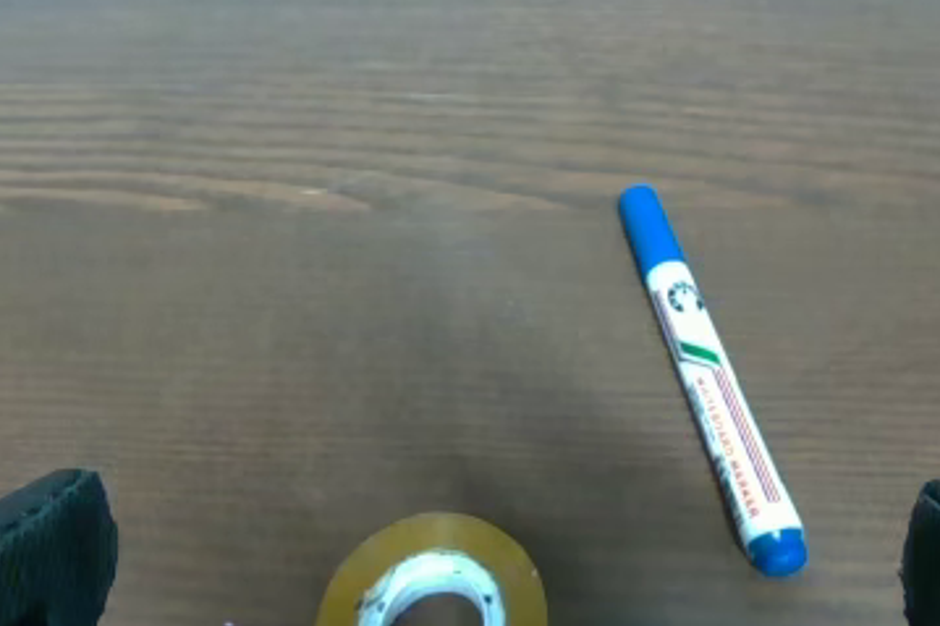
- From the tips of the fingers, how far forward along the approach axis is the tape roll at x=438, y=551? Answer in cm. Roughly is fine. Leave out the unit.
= 9
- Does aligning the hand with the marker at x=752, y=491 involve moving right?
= Yes
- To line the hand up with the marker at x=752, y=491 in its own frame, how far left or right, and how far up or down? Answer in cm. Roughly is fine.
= right: 7, down: 9
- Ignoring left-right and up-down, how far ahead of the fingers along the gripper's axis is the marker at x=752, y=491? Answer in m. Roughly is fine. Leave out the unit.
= 0.10
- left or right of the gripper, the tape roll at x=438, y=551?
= left
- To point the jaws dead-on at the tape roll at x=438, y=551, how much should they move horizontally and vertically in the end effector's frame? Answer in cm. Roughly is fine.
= left: 2, down: 10
